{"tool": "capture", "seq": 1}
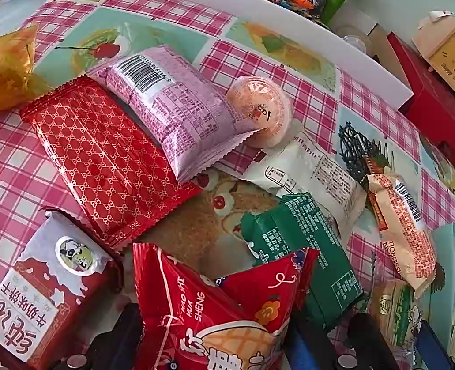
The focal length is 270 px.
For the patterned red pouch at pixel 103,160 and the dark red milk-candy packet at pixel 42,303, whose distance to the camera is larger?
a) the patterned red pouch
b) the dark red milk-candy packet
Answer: a)
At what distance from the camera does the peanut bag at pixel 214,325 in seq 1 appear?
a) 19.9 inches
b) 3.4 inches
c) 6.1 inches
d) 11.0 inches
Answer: b)
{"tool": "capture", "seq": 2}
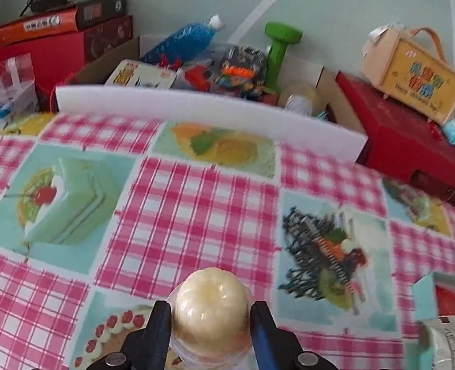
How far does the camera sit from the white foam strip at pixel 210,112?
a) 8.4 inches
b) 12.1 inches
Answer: b)
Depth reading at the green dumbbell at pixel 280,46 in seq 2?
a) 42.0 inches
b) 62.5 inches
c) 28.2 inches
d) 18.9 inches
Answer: d)
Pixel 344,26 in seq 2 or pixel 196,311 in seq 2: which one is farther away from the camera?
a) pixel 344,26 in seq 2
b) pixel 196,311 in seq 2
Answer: a)
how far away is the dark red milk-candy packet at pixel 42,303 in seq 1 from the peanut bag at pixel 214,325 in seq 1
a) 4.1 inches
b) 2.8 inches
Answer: b)
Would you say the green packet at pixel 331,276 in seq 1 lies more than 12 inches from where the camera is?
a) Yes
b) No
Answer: b)
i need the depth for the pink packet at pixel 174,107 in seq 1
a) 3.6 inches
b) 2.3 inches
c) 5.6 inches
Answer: c)
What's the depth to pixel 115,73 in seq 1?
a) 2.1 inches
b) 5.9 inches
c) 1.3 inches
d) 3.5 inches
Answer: b)
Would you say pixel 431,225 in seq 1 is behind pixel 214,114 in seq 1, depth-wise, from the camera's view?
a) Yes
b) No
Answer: a)
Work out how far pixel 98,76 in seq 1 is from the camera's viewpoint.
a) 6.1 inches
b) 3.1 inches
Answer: a)
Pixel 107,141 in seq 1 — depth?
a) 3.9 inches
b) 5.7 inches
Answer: b)
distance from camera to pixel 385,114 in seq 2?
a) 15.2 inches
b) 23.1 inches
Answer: a)
